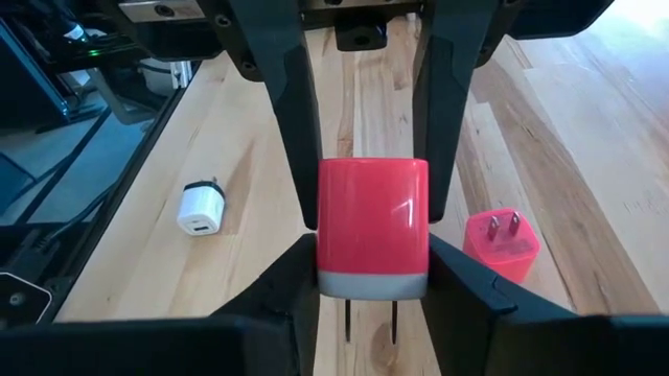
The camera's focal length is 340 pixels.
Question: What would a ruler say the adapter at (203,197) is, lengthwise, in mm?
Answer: That's around 45 mm.

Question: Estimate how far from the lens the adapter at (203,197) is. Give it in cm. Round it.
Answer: I'd estimate 27 cm.

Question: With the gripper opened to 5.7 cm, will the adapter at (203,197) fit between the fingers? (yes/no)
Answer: yes

